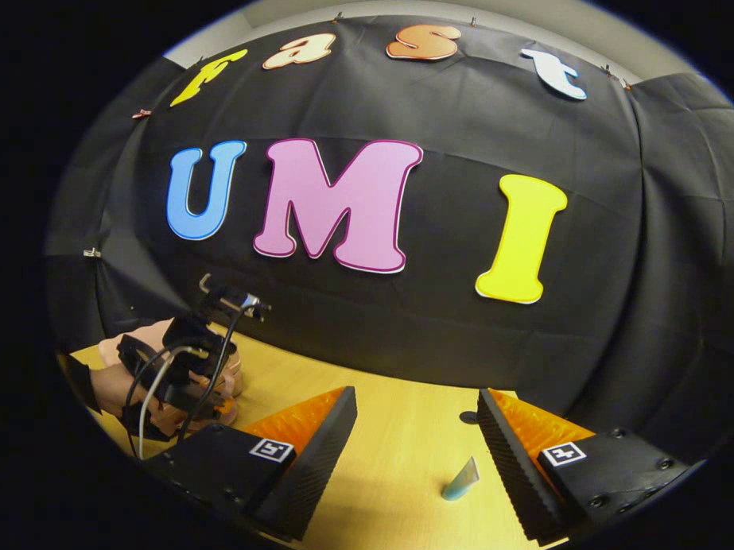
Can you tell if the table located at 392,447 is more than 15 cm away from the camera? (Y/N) Y
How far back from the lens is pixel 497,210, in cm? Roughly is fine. approx. 44 cm
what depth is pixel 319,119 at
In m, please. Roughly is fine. approx. 0.48 m
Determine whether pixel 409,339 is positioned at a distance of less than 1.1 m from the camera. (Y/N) Y
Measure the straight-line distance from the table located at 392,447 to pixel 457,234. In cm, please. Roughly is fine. approx. 48 cm
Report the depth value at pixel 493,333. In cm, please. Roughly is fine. approx. 50 cm
